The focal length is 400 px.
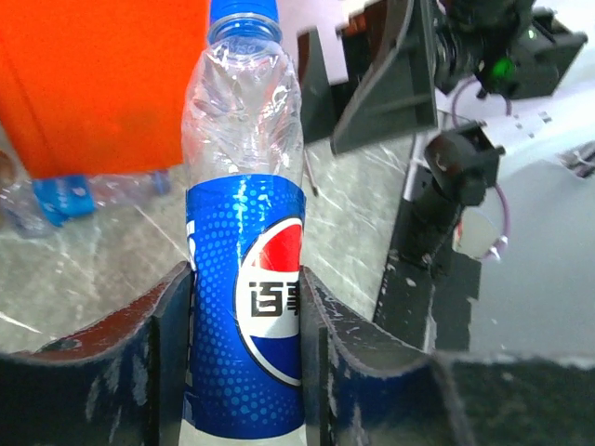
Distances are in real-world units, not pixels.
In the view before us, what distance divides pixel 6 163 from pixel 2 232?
0.094 meters

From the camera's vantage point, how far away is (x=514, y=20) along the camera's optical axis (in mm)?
350

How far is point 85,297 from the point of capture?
16.96 inches

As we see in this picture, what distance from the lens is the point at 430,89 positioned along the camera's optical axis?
0.948 feet

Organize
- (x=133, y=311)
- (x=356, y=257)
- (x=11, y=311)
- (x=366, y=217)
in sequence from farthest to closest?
(x=366, y=217)
(x=356, y=257)
(x=11, y=311)
(x=133, y=311)

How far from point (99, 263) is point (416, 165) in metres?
0.505

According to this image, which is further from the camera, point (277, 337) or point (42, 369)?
point (277, 337)

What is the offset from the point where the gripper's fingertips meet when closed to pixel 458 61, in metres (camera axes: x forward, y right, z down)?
(0.207, 0.156, -0.157)

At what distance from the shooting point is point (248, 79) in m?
0.139

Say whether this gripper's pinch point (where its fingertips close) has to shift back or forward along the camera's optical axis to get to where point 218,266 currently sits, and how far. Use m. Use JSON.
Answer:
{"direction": "back", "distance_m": 0.022}

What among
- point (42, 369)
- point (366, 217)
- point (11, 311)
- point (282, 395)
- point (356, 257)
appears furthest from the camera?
point (366, 217)

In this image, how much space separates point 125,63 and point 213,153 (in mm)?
357

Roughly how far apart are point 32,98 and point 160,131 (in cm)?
15.0

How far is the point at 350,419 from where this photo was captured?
6.3 centimetres

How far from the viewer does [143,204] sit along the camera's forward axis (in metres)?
0.525

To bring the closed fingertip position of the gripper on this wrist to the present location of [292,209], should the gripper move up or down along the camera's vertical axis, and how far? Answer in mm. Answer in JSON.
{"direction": "up", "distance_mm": 23}

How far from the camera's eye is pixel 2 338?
0.384 meters

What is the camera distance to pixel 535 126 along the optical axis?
482 mm

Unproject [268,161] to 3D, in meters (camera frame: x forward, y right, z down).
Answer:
(0.136, -0.010, -0.021)

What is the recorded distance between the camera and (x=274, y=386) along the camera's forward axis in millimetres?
122

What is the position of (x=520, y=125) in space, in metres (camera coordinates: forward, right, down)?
(0.486, 0.257, -0.113)

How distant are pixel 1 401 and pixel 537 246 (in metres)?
0.702

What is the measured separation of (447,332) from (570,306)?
7.81 inches

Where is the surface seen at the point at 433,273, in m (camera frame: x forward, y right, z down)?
(0.548, 0.179, 0.067)

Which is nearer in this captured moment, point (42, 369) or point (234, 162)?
point (42, 369)

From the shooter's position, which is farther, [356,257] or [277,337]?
[356,257]

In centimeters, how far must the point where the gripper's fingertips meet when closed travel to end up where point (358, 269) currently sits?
39.8
